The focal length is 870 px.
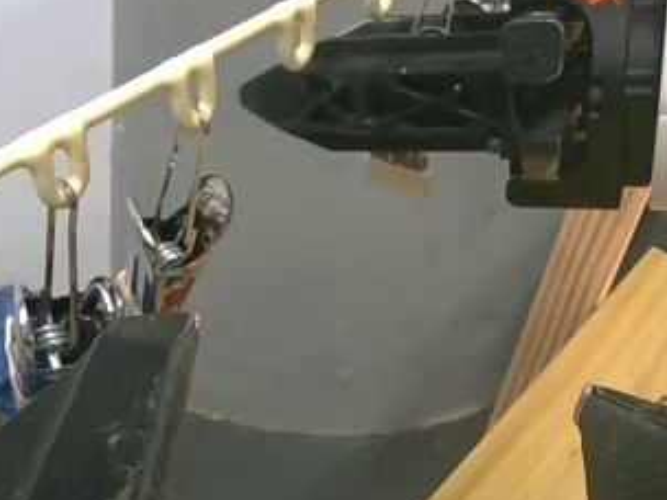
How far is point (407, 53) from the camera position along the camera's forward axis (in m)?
0.213

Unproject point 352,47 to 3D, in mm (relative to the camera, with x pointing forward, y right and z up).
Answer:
(220, 5, 50)

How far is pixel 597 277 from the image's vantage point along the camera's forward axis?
23.20 inches

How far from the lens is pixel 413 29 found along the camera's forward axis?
0.222m

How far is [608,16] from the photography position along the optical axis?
0.205 meters

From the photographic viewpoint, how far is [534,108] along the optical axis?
209 mm

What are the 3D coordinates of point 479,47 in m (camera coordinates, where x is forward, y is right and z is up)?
(0.208, 0.034, 0.047)

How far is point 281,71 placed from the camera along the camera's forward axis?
0.226 meters

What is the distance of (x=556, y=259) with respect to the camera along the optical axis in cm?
62.7

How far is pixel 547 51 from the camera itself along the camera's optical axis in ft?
0.652

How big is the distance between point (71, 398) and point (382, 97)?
15.7 centimetres

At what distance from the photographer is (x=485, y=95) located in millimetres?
210

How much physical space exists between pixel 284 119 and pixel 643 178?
9.4 cm

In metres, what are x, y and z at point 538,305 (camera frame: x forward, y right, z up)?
(0.644, 0.153, -0.042)
